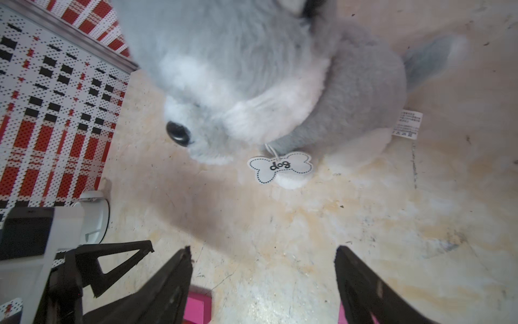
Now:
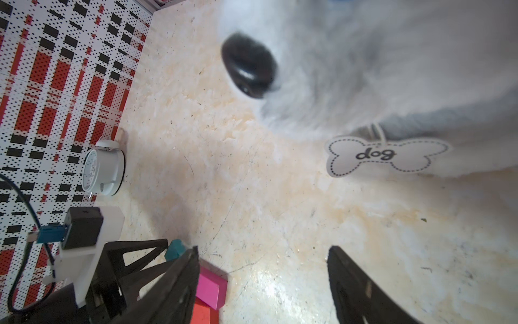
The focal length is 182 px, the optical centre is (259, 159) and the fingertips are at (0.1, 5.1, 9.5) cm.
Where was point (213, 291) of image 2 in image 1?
[198, 309]
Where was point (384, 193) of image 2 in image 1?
[315, 192]
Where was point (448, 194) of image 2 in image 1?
[353, 185]
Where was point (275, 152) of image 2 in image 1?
[239, 176]
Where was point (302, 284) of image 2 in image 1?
[270, 280]
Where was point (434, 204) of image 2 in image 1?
[346, 194]
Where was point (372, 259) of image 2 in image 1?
[315, 244]
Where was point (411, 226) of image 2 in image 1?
[335, 213]
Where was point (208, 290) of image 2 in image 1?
[193, 309]
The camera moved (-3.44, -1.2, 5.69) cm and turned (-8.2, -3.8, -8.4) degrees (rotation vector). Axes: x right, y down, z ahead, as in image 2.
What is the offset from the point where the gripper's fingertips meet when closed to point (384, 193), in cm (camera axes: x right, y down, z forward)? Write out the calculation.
Match in image 1: (315, 192)
Lens distortion: small
With the camera's turn undone = (315, 192) rotated by (8.2, 3.8, 8.4) degrees = (324, 175)
Disparity in x = 324 - 384 = -60 px
Pixels from centre = 324 - 259 = 65 px
Depth = (focal length * move right - pixels from centre * move ahead) / disparity = (182 * (-3.44) - 65 * 5.69) / (-60) = (-626.08 - 369.85) / (-60) = -995.93 / (-60) = 16.6 cm
Right of the camera ≈ 11.4 cm
Down from the camera ≈ 2.8 cm
From the fingertips = (right, down, depth) - fingertips = (11.4, 2.8, 16.6) - (0.1, 5.1, 9.5) = (11.3, -2.3, 7.1) cm
Between the fingers? no
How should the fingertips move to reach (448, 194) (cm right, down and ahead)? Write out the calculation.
Match in image 1: (353, 185)
Lens distortion: small
With the camera's turn undone = (353, 185) rotated by (8.2, 3.8, 8.4) degrees = (364, 174)
Disparity in x = 364 - 448 = -84 px
Pixels from centre = 364 - 259 = 105 px
Depth = (focal length * move right - pixels from centre * move ahead) / disparity = (182 * (-3.44) - 105 * 5.69) / (-84) = (-626.08 - 597.45) / (-84) = -1223.53 / (-84) = 14.6 cm
Right of the camera ≈ 15.2 cm
Down from the camera ≈ 2.6 cm
From the fingertips = (right, down, depth) - fingertips = (15.2, 2.6, 14.6) - (0.1, 5.1, 9.5) = (15.1, -2.5, 5.1) cm
Between the fingers? no
